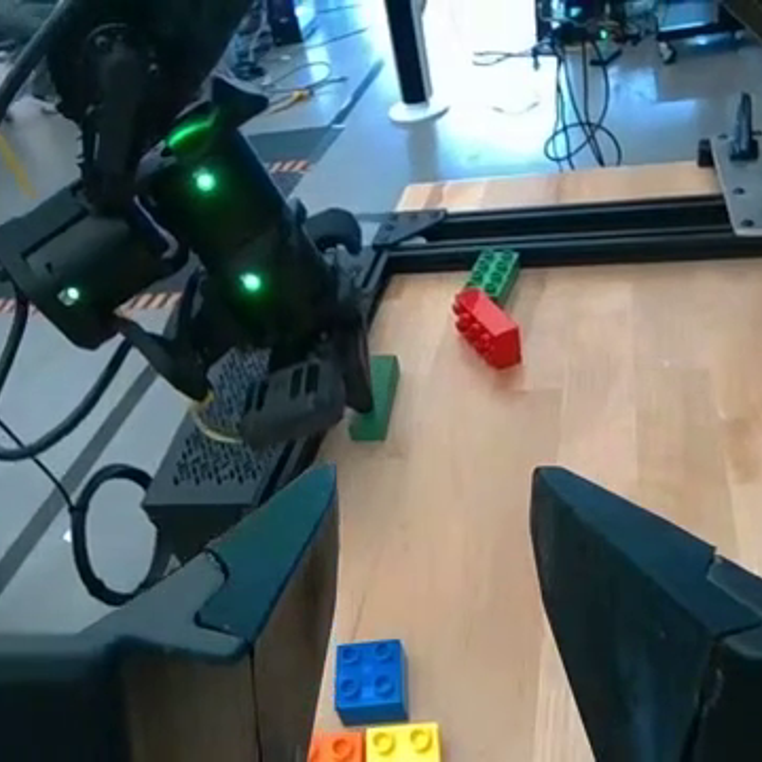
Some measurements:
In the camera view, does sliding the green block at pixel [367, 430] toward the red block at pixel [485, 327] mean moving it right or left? Right
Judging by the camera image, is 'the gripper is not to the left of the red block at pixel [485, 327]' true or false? False
